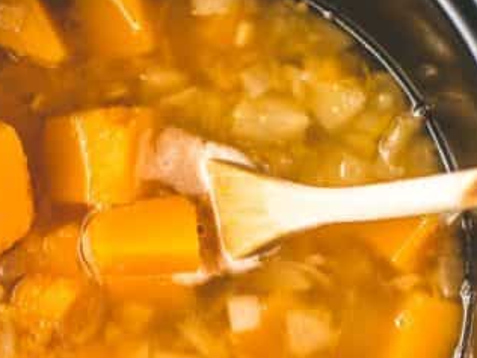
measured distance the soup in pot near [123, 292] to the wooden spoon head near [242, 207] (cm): 4.5
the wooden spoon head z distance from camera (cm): 63.0
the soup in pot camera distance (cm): 64.3
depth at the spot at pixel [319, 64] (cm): 65.7
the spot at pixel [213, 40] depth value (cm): 65.9
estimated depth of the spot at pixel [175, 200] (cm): 64.0
